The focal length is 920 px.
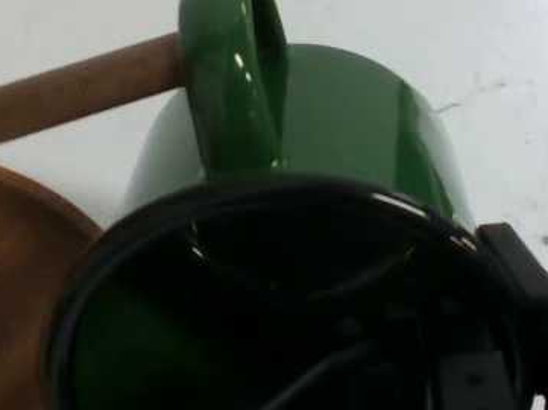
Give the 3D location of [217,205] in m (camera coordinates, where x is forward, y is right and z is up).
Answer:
(0.145, -0.009, 0.000)

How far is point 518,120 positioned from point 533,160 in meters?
0.02

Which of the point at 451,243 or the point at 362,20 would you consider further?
the point at 362,20

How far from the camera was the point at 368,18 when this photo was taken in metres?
0.41

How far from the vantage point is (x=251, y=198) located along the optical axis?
0.14 metres

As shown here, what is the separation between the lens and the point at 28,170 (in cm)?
33.3

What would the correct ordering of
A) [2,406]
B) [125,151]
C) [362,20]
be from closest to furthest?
[2,406], [125,151], [362,20]

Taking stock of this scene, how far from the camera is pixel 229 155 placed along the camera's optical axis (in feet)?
0.50

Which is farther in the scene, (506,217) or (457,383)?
(506,217)

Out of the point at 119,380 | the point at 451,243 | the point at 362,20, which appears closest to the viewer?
the point at 451,243

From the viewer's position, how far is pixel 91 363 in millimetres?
172

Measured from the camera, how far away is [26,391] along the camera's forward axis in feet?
0.91

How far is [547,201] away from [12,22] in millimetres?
230

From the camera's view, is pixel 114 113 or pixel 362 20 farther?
pixel 362 20

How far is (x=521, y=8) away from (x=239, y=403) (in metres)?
0.36

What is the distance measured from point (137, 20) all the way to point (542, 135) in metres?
0.18

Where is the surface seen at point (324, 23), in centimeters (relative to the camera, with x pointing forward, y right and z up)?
(40.5, 2.2, 8.1)

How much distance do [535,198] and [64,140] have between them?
19.3 centimetres

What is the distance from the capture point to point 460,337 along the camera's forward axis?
14.5 centimetres

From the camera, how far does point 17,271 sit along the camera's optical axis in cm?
29.5

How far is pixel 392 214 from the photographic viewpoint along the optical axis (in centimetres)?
14.9

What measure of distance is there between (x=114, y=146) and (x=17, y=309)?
81 millimetres

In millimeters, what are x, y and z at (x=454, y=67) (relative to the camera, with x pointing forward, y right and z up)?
(412, 82, 63)
